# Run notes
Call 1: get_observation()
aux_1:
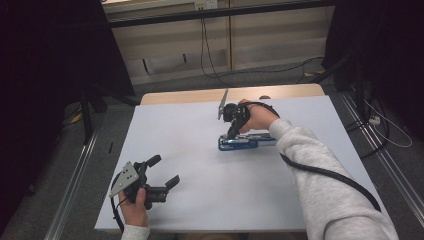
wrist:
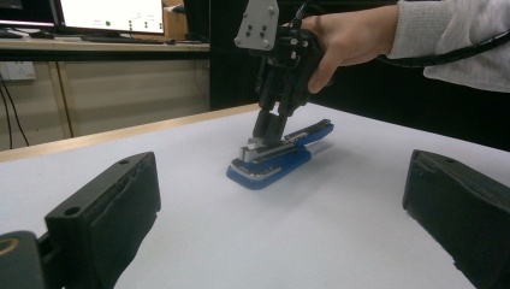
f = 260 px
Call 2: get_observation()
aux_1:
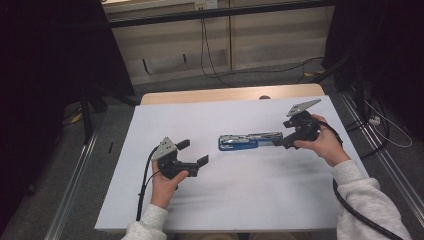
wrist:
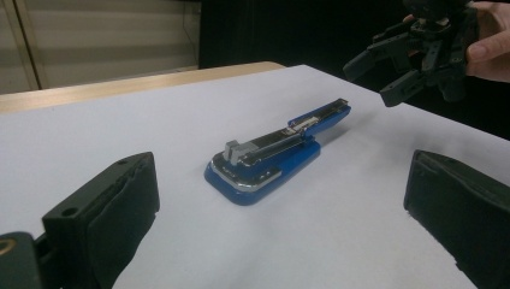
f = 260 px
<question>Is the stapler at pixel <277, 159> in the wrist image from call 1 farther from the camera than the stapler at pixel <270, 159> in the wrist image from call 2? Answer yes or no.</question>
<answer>Yes</answer>
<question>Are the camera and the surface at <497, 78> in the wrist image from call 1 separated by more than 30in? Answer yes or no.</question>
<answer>No</answer>
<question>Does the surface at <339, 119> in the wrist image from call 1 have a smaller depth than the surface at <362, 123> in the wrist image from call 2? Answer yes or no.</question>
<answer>No</answer>
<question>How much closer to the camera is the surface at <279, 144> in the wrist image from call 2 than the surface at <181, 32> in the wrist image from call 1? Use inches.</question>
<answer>70.7</answer>
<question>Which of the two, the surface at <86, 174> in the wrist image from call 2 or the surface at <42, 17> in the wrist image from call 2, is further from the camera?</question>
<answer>surface at <42, 17> in the wrist image from call 2</answer>
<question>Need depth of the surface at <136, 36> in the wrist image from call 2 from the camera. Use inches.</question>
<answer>55.7</answer>
